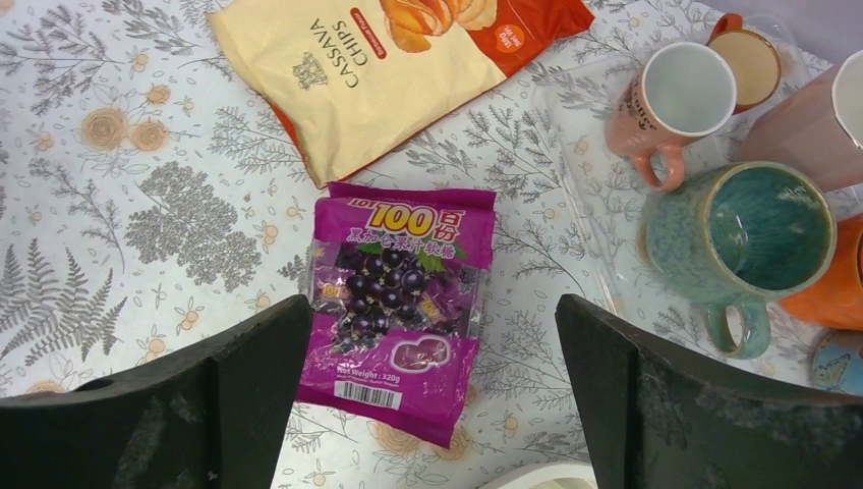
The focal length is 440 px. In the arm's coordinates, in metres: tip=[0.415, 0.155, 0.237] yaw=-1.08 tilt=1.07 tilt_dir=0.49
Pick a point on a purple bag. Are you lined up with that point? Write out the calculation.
Purple bag: at (397, 336)
Spot straight below the gripper: (433, 319)
Error right in the picture ~ -0.024 m
Error up in the picture ~ -0.011 m
Picture right, in the arm's axes = (cos(yaw), sin(yaw)) = (cos(-1.08), sin(-1.08)) = (0.471, -0.882)
Picture up, in the arm's axes = (-sin(yaw), cos(yaw)) = (0.882, 0.471)
Move = error right * picture right + error up * picture up = -0.024 * (0.471, -0.882) + (-0.011) * (0.882, 0.471) = (-0.021, 0.016) m
Target = tip + move = (0.415, 0.155) + (-0.021, 0.016) = (0.394, 0.171) m
Length of the move = sqrt((-0.021)**2 + 0.016**2) = 0.026 m
Lined up (within 0.02 m)? 0.026 >= 0.02, so no
